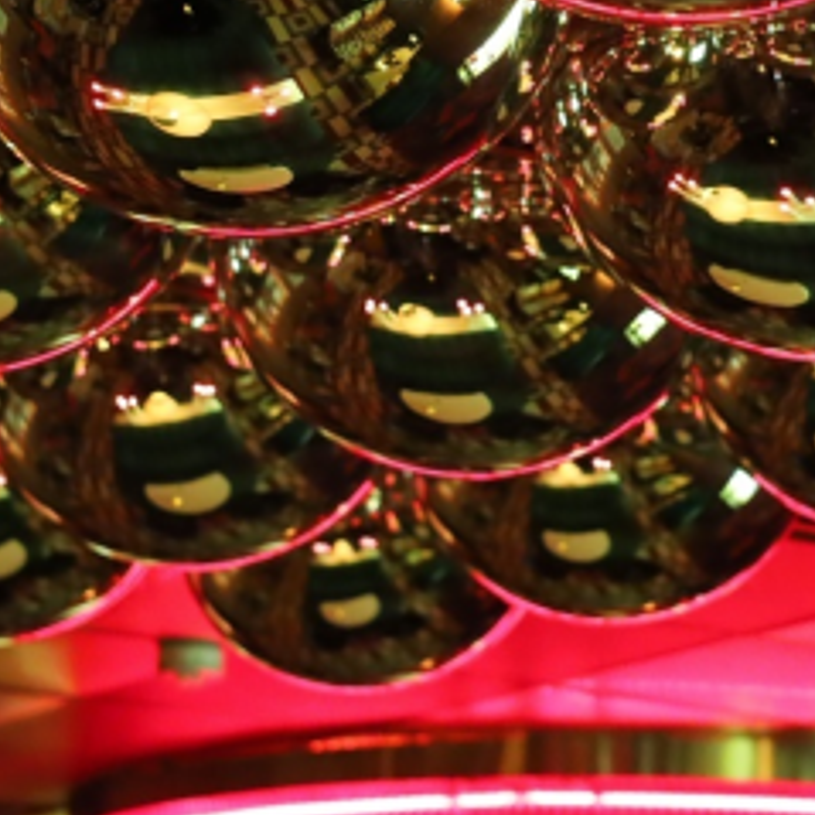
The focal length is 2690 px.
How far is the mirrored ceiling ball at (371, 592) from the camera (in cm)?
149.2
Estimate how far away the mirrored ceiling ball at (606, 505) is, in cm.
134.2
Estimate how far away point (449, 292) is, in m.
1.12
